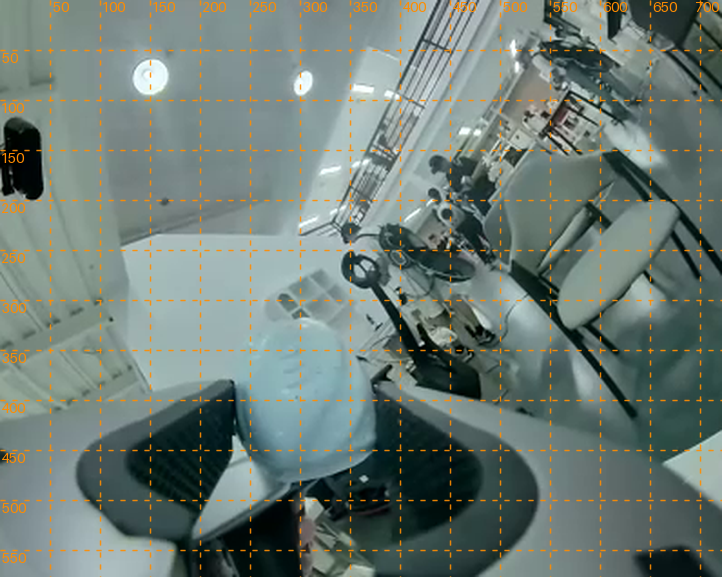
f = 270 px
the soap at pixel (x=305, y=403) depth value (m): 0.09
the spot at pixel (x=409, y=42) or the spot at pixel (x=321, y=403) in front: spot at pixel (x=321, y=403)
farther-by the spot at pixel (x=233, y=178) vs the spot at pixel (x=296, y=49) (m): 1.17
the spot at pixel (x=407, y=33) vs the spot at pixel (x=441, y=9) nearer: spot at pixel (x=441, y=9)
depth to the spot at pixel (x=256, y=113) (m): 4.40
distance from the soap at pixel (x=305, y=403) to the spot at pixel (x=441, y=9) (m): 6.08
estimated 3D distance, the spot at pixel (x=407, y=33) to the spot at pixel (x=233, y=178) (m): 4.68
